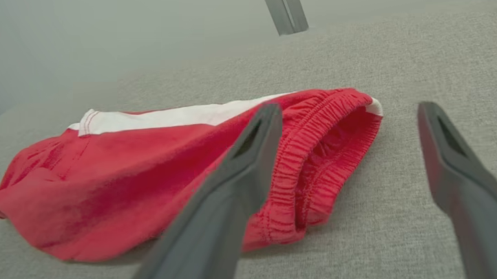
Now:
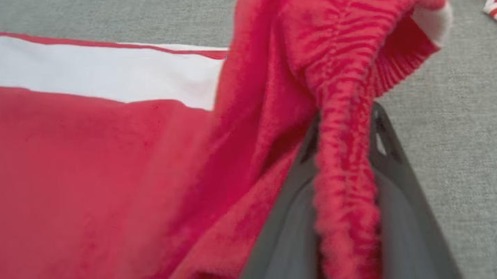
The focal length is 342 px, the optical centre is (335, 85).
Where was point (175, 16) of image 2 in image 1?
[334, 86]
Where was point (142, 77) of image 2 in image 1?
hidden
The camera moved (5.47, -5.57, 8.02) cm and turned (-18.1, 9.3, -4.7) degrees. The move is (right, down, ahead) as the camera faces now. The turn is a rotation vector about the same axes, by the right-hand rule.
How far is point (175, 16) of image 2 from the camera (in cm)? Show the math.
Match in image 1: (334, 86)
Lens distortion: small
Corrected for the turn = (334, 86) rotated by (18.1, -9.3, 4.7) degrees = (281, -29)
Shift in x = 281 - 175 = 106 px
Pixels from centre = 281 - 335 = -54 px
Depth = (focal length * move right - pixels from centre * move ahead) / shift = (342 * 5.47 - (-54) * 8.02) / 106 = (1870.74 - (-433.08)) / 106 = 2303.82 / 106 = 21.7 cm
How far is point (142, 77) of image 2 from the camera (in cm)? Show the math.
Match in image 1: hidden, so can't triangulate
Depth by eye: about 17.2 cm
